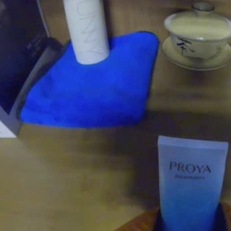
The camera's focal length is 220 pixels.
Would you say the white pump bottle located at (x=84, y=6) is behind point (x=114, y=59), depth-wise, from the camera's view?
No.
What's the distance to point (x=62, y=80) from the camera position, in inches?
Estimated at 9.1 in.
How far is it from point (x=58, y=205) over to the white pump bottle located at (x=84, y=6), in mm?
Approximately 209 mm.
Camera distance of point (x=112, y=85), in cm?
About 21.5 cm.
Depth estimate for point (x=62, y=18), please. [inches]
Roughly 10.1 in.
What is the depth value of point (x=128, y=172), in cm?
Close to 16.5 cm.
